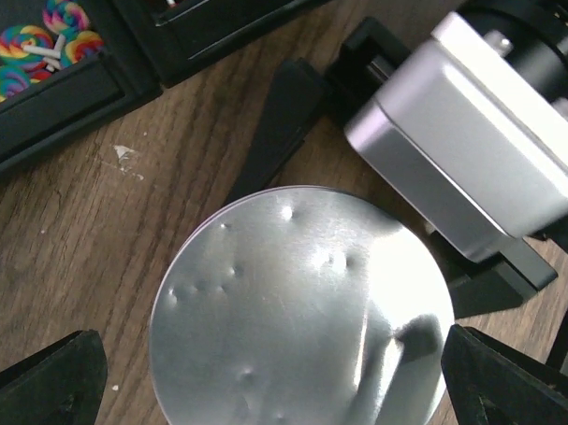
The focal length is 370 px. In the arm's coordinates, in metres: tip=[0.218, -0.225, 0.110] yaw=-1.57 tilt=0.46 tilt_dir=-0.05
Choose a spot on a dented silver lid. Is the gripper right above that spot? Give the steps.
Dented silver lid: at (297, 308)
Where the gripper would land: (274, 347)
Gap right in the image ≈ 0.006 m
Gap up in the image ≈ 0.011 m
Image right, in the arm's axes = (cos(yaw), sin(yaw)) = (cos(-1.57), sin(-1.57)) = (0.001, -1.000)
Image up, in the arm's axes = (-sin(yaw), cos(yaw)) = (1.000, 0.001)
Move = gap right × image right + gap up × image up = 0.006 × (0.001, -1.000) + 0.011 × (1.000, 0.001) = (0.011, -0.006) m
New position = tip + move = (0.218, -0.225) + (0.011, -0.006) = (0.229, -0.231) m
Distance to move = √(0.011² + (-0.006)²) = 0.013 m
Lined up (within 0.02 m)? 0.013 < 0.02, so yes
